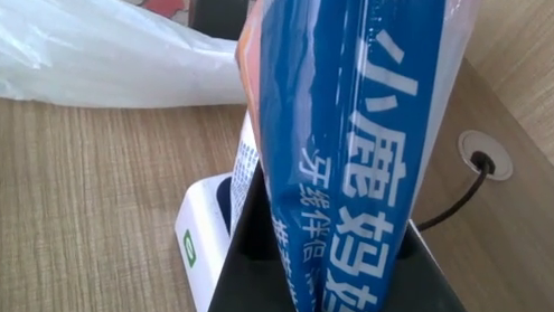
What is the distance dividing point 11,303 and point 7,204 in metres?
0.06

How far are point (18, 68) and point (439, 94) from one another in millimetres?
245

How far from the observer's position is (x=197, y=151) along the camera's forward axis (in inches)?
9.93

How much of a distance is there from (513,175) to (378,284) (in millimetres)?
336

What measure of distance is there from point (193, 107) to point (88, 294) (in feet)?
0.46

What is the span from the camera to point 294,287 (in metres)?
0.07

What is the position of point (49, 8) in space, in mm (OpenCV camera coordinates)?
(-113, -73, 184)

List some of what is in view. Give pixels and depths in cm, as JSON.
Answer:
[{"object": "scanner", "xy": [214, 237], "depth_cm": 16.4}, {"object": "packet", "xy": [351, 136], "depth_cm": 5.4}]

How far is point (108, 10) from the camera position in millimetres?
183

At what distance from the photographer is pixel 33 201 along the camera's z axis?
0.664 ft

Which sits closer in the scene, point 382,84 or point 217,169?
point 382,84

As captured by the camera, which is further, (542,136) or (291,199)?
(542,136)

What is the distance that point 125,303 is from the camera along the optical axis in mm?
186

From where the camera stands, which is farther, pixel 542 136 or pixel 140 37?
pixel 542 136

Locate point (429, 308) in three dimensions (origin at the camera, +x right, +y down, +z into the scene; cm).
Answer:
(2.9, 2.9, 7.0)

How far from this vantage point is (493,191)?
31.5 centimetres

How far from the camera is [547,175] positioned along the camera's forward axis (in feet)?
1.14

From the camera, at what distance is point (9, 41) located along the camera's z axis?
0.666 ft
